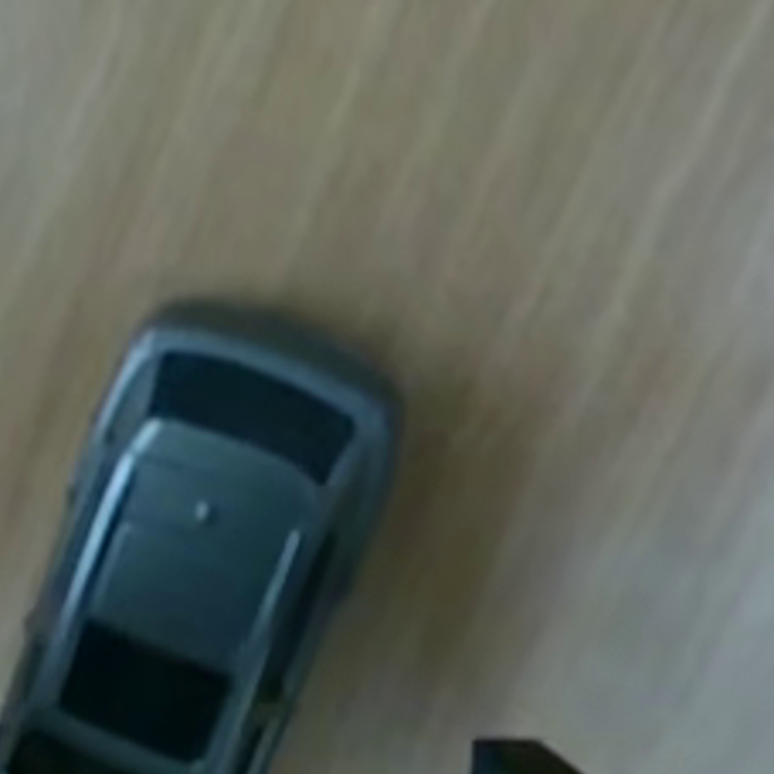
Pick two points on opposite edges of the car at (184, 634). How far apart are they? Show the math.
Real size ≈ 2.5 cm
Endpoints: (45, 578), (303, 682)
Apparent size = √((303 − 45)² + (682 − 578)²) = 278 px
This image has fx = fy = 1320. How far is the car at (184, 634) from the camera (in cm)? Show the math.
Depth = focal length × real size / apparent size = 1320 × 2.5 / 278 = 11.9 cm
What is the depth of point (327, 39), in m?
0.12
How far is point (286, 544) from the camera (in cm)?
11.1
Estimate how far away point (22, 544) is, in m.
0.14
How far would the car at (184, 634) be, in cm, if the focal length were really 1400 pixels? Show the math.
Depth = focal length × real size / apparent size = 1400 × 2.5 / 278 = 12.6 cm
